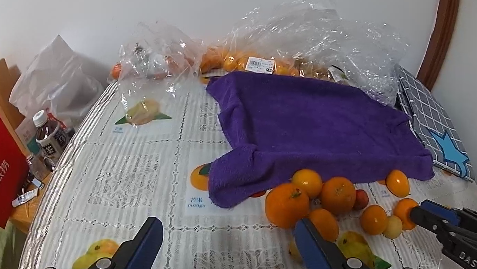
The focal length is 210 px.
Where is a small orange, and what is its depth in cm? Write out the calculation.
Position in the image: (287, 203)
Edge pixels: (268, 219), (303, 191)
Size in pixels = sqrt((303 - 268)^2 + (219 - 191)^2) = 45 px
Real size ≈ 4.1 cm
Distance = focal length * real size / size in pixels = 210 * 4.1 / 45 = 19.1 cm
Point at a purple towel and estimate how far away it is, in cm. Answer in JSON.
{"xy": [281, 125], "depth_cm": 29.9}
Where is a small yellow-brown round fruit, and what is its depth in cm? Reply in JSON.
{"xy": [394, 228], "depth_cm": 17.3}
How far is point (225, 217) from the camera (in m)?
0.20
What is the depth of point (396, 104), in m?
0.40
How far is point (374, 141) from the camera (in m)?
0.29
